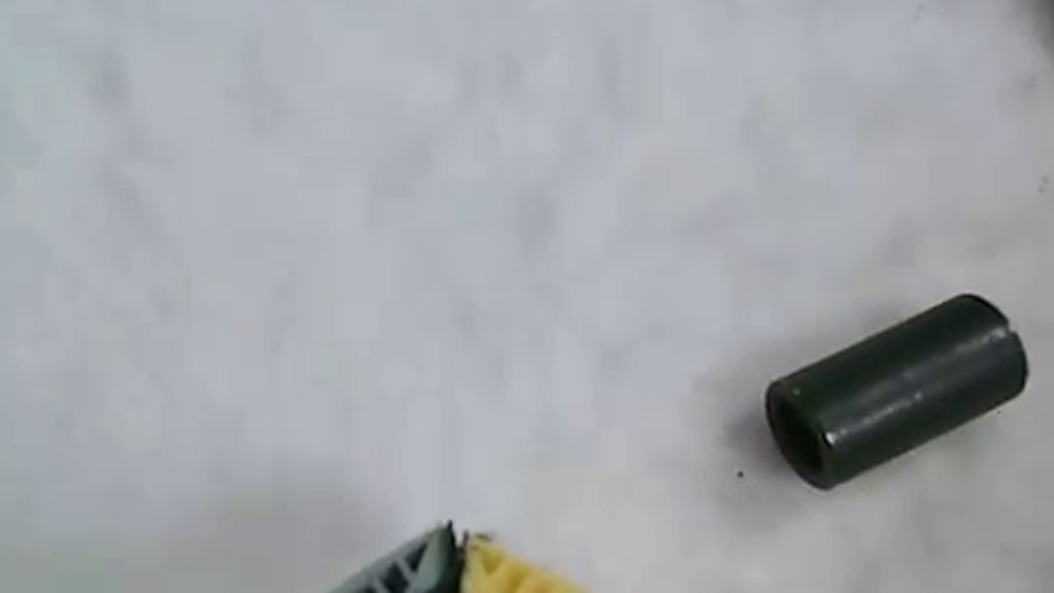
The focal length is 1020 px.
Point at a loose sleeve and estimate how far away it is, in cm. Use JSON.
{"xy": [898, 389], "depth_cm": 15.2}
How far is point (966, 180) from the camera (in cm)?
17.1
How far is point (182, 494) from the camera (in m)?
0.153
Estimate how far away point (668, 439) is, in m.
0.159
